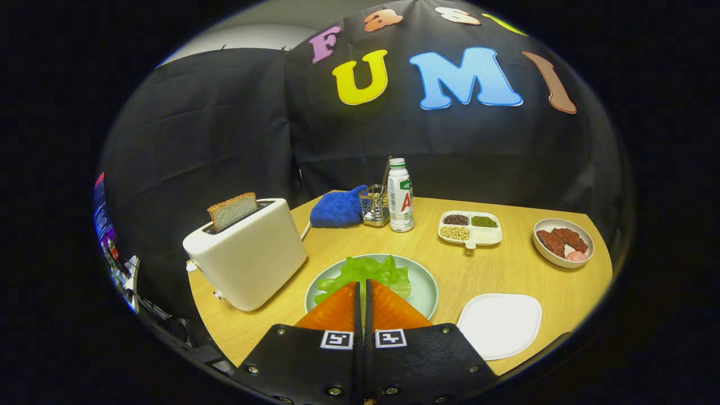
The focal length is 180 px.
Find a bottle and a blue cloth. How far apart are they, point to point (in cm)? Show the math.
Bottle: at (400, 196), depth: about 43.7 cm
Blue cloth: at (337, 209), depth: about 53.8 cm
Gap in the image plane: about 17.1 cm
Depth gap = 53.8 - 43.7 = 10.1 cm
Straight-line distance = sqrt(gap in the image plane^2 + depth gap^2) = sqrt(17.1^2 + 10.1^2) = 19.9 cm
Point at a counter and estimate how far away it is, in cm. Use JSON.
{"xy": [506, 270], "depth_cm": 25.7}
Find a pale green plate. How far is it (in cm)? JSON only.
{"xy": [426, 292], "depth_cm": 24.9}
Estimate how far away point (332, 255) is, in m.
0.413
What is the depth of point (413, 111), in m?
0.557
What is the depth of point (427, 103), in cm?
50.7
